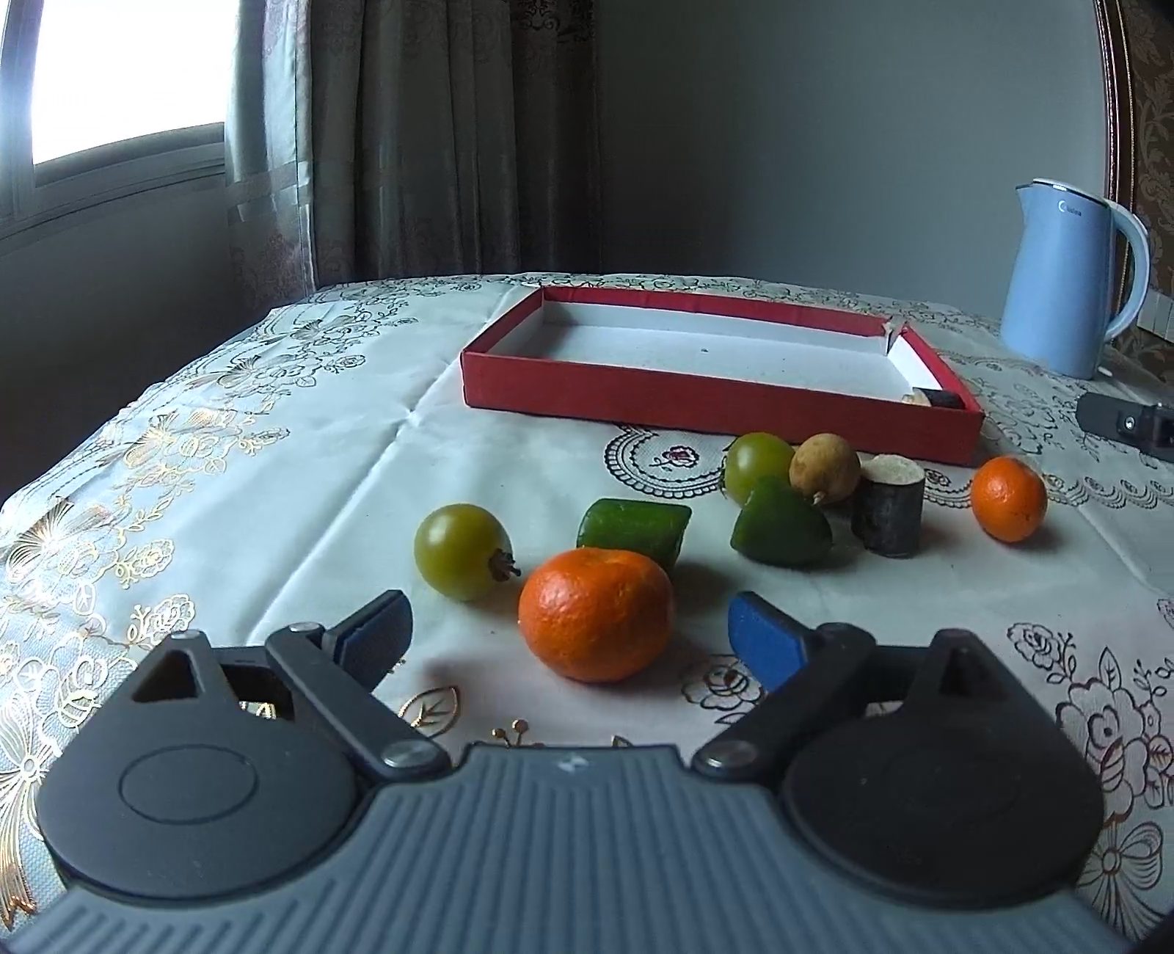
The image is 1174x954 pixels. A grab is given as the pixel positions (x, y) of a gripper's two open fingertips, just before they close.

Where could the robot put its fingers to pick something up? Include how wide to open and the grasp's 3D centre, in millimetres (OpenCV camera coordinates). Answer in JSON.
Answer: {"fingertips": [[365, 600], [561, 544]], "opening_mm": 74, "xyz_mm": [-37, 38, 188]}

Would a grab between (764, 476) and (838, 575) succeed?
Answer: No

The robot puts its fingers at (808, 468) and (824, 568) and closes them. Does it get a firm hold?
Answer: No

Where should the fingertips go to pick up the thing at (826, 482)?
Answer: [[751, 475], [886, 553]]

